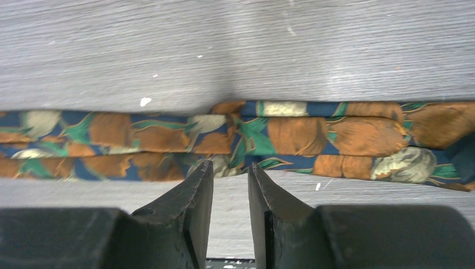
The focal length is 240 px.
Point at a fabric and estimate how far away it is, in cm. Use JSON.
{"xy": [362, 140], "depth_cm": 20.2}
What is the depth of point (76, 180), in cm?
27.1
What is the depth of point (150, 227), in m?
0.044
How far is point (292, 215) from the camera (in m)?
0.070
